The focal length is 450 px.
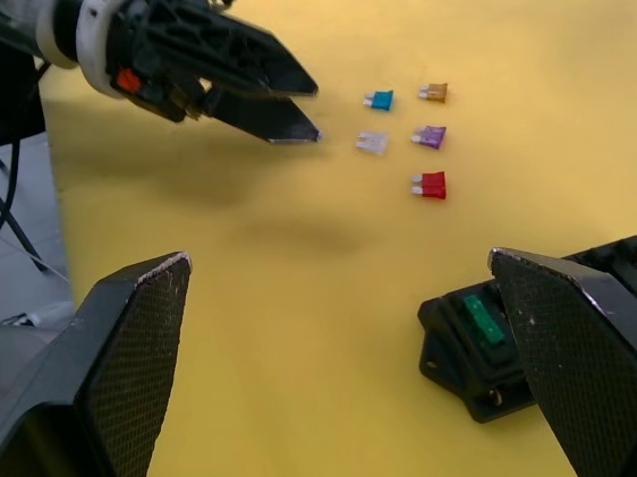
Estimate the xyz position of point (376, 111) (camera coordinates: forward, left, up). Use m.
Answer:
(0.301, -0.039, 0.086)

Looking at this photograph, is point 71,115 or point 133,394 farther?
point 71,115

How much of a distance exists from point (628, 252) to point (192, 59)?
0.201m

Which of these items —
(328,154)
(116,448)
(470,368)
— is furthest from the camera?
(328,154)

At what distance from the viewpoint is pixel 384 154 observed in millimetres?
271

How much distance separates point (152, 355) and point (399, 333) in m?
0.136

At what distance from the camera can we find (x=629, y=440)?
0.208 ft

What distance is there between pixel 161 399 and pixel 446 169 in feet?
0.727

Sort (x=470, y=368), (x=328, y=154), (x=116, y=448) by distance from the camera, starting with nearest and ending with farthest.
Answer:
(x=116, y=448) < (x=470, y=368) < (x=328, y=154)

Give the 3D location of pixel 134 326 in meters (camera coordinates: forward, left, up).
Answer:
(0.068, 0.029, -0.014)

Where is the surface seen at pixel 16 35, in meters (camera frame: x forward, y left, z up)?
(0.212, 0.153, 0.102)

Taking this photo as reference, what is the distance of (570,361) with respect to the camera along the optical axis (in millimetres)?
77

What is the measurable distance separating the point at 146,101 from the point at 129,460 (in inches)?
7.23

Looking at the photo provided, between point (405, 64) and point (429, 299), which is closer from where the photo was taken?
point (429, 299)

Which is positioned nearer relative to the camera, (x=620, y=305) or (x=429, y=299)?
(x=620, y=305)

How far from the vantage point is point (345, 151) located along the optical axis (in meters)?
0.272

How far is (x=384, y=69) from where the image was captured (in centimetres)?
33.5

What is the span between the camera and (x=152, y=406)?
0.077 meters

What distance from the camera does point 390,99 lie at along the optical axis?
0.304 metres

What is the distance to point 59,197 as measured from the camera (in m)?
0.259

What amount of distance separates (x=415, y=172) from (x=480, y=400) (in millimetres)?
136

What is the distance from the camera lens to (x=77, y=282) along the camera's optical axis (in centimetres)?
22.1

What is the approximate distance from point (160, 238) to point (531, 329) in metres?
0.189
